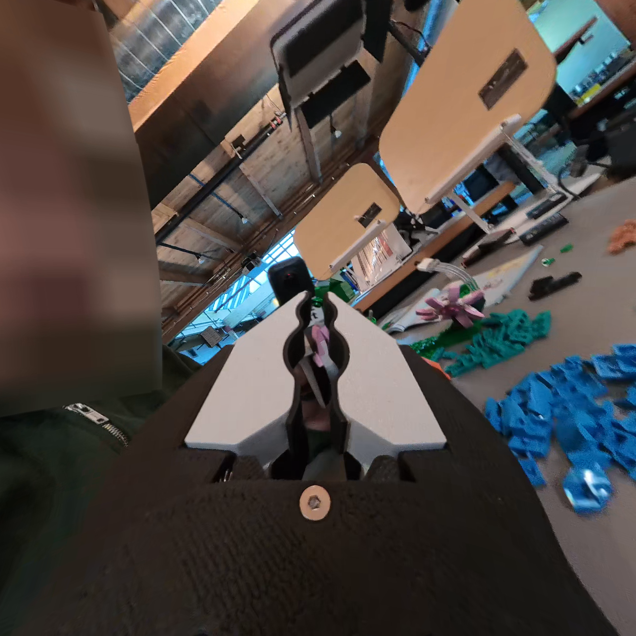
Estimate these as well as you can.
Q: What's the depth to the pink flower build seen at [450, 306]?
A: approx. 257 millimetres
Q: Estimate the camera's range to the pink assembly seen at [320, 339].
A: approx. 150 millimetres
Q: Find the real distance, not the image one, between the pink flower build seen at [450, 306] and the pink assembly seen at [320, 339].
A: approx. 167 millimetres
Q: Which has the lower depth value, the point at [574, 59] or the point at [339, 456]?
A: the point at [339, 456]
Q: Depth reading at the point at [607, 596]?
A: approx. 83 millimetres
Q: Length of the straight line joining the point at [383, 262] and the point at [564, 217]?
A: approx. 592 millimetres
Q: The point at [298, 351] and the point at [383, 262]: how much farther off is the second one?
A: approx. 839 millimetres
